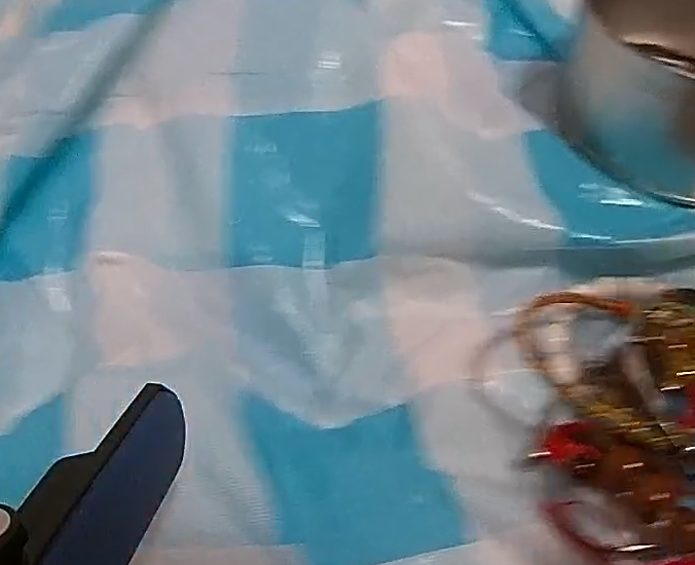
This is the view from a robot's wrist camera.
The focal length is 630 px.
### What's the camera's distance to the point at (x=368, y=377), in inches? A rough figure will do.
7 inches

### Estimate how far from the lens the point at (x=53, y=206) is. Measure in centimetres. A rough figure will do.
21 centimetres

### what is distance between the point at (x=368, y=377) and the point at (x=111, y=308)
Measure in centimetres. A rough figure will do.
8 centimetres

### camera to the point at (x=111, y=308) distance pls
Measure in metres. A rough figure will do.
0.19 metres

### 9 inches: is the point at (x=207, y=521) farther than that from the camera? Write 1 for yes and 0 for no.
0

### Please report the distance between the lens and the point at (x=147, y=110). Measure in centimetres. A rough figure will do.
22 centimetres

